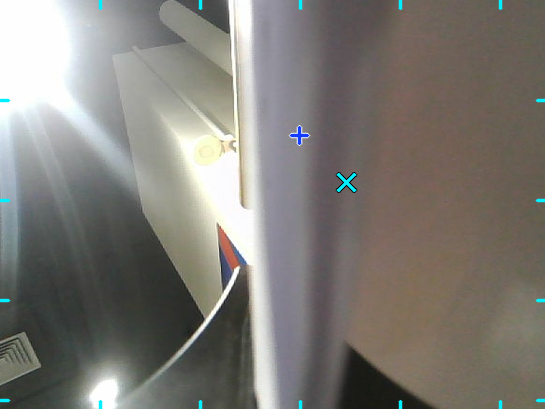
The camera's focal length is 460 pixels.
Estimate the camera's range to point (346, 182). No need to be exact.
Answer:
179 mm
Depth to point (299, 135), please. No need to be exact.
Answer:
90 mm
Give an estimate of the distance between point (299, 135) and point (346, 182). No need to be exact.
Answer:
93 mm
